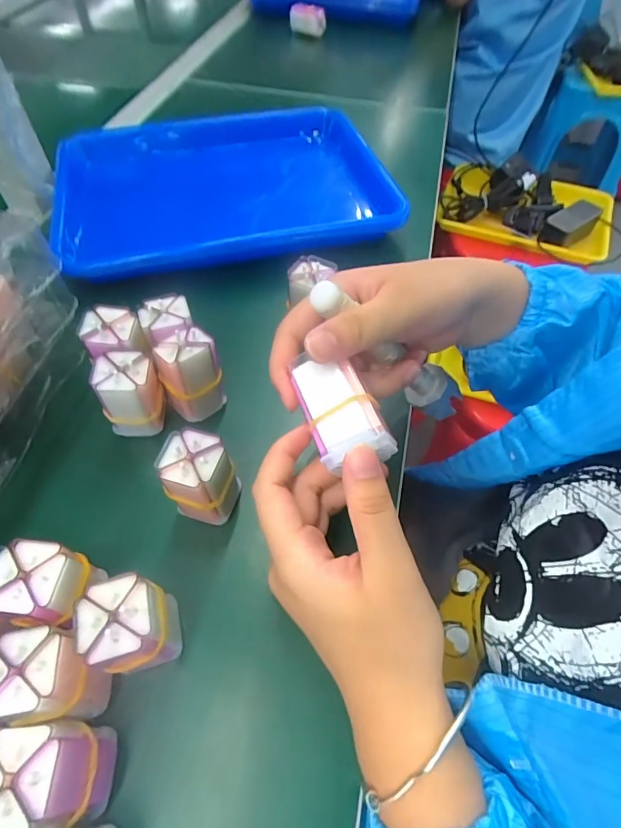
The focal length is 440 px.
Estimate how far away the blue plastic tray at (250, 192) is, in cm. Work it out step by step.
Opposite edges: (49, 232), (400, 187)
Actual size: about 37.3 cm
Apparent size = sqrt((400 - 49)^2 + (232 - 187)^2) = 354 px
Distance = focal length * actual size / apparent size = 440 * 37.3 / 354 = 46.4 cm
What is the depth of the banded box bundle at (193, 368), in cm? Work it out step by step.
Opposite edges: (177, 331), (206, 419)
Actual size: about 6.4 cm
Apparent size = sqrt((206 - 177)^2 + (419 - 331)^2) = 93 px
Distance = focal length * actual size / apparent size = 440 * 6.4 / 93 = 30.3 cm
